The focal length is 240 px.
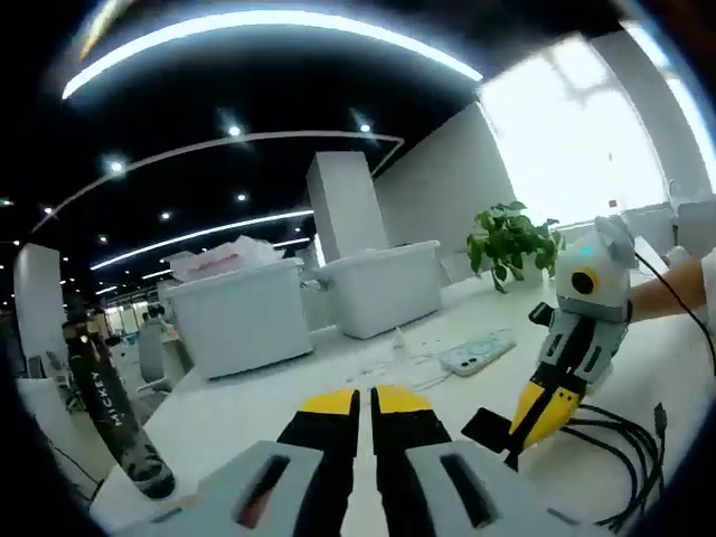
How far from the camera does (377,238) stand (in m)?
3.154

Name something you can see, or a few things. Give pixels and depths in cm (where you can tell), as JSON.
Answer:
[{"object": "potted plant", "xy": [510, 237], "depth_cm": 71.9}, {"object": "table", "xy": [256, 410], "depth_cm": 35.7}, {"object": "power strip", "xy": [477, 356], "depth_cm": 35.9}, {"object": "strap", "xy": [488, 430]}]

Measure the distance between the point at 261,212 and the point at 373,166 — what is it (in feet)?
8.487

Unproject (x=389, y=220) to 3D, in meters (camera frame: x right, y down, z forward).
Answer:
(0.444, -0.993, 4.420)

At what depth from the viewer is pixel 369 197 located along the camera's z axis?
10.457 ft

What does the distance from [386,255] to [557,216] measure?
2197 millimetres

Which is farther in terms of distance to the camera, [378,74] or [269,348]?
[378,74]

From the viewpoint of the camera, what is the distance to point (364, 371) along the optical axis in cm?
46.4

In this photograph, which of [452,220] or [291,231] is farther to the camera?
[291,231]

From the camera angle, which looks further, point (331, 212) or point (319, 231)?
point (319, 231)

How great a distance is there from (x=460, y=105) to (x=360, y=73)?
137.3cm

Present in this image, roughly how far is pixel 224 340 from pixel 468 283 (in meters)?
1.169

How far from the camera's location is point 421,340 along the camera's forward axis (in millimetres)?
567

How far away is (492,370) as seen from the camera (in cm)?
31.8

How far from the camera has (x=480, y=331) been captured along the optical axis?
49.9 centimetres

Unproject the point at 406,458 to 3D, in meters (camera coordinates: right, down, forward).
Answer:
(0.011, 0.051, 0.050)

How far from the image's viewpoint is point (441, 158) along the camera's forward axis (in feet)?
9.676

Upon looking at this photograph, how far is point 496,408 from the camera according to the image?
0.225m
